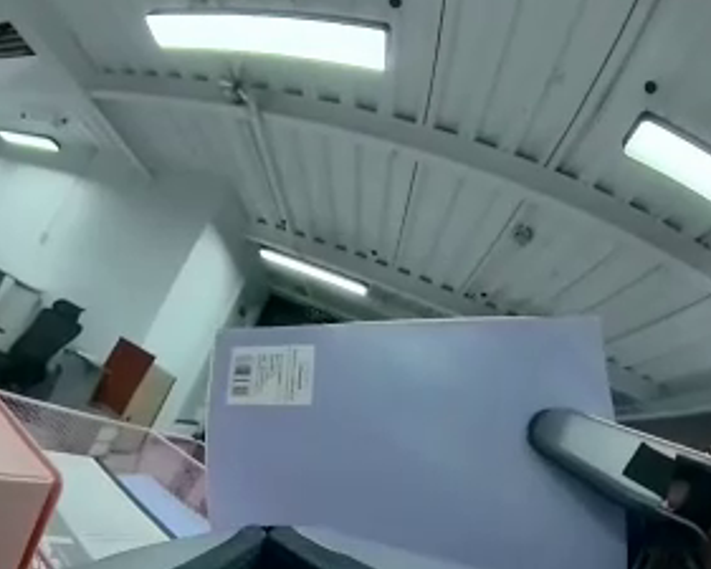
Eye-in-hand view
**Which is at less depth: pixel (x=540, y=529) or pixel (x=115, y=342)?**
Pixel (x=540, y=529)

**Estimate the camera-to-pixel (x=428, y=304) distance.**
4.01 metres

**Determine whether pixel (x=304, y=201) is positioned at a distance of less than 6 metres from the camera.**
Yes

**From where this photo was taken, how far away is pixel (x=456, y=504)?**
0.18 metres

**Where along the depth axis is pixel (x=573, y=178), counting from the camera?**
2.17 metres

